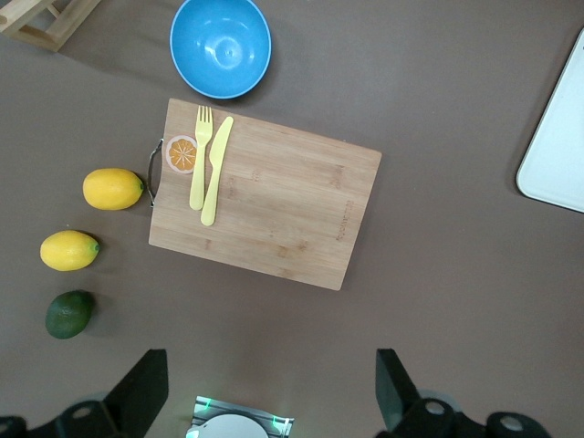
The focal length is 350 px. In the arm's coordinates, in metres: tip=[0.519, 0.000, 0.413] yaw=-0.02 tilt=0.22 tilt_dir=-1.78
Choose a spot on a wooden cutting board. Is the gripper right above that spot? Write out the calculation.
Wooden cutting board: pixel (295, 187)
Going straight down, the gripper lands at: (298, 185)
Gap right in the picture ≈ -0.005 m
Gap up in the picture ≈ -0.003 m
Picture right, in the arm's axes = (cos(yaw), sin(yaw)) = (cos(-0.02), sin(-0.02)) = (1.000, -0.020)
Picture up, in the arm's axes = (-sin(yaw), cos(yaw)) = (0.020, 1.000)
Move = gap right * picture right + gap up * picture up = -0.005 * (1.000, -0.020) + (-0.003) * (0.020, 1.000) = (-0.005, -0.003) m
New position = tip + move = (0.519, 0.000) + (-0.005, -0.003) = (0.514, -0.003) m
Distance to move = sqrt((-0.005)^2 + (-0.003)^2) = 0.006 m
Lined up (within 0.02 m)? 0.006 < 0.02, so yes
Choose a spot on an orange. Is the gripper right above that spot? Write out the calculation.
Orange: pixel (181, 148)
Going straight down, the gripper lands at: (298, 185)
Gap right in the picture ≈ -0.178 m
Gap up in the picture ≈ 0.060 m
Picture right, in the arm's axes = (cos(yaw), sin(yaw)) = (cos(-0.02), sin(-0.02)) = (1.000, -0.020)
Picture up, in the arm's axes = (-sin(yaw), cos(yaw)) = (0.020, 1.000)
Move = gap right * picture right + gap up * picture up = -0.178 * (1.000, -0.020) + 0.060 * (0.020, 1.000) = (-0.177, 0.064) m
New position = tip + move = (0.519, 0.000) + (-0.177, 0.064) = (0.342, 0.064) m
Distance to move = sqrt((-0.177)^2 + 0.064^2) = 0.188 m
Lined up (within 0.02 m)? 0.188 >= 0.02, so no
